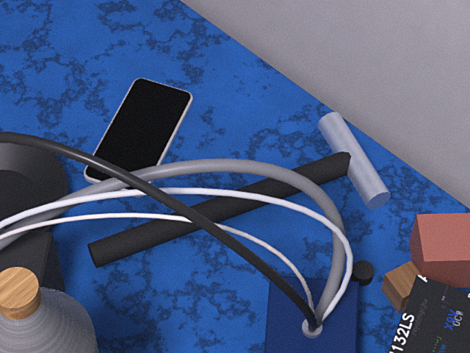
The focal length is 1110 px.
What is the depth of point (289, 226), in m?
1.102
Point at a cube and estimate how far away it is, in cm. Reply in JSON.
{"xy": [399, 284], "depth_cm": 103.2}
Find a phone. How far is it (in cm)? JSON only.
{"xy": [142, 129], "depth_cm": 115.9}
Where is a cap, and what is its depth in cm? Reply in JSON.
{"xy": [362, 273], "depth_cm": 105.7}
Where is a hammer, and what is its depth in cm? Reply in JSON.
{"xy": [231, 207], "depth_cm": 108.8}
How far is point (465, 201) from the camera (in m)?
1.567
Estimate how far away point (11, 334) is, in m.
0.720
